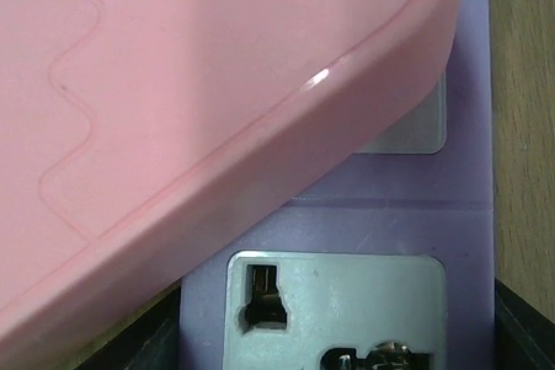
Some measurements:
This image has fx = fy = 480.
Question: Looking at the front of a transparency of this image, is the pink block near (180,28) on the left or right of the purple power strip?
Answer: Left

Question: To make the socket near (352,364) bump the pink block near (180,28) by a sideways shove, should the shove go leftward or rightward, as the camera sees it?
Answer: Leftward

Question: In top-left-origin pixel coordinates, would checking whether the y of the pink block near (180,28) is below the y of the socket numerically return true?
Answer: Yes

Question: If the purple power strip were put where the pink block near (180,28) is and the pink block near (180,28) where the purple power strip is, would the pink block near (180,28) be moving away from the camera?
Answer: Yes

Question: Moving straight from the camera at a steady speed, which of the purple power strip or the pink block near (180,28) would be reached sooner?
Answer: The pink block

